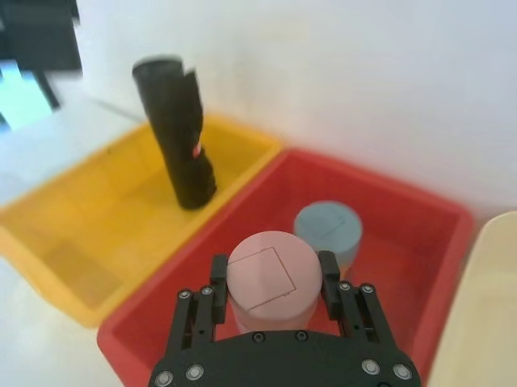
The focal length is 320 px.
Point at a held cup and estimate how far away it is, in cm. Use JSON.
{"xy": [271, 278], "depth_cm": 15.7}
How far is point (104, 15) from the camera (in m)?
0.43
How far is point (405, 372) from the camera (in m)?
0.10
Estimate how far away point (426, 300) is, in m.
0.21
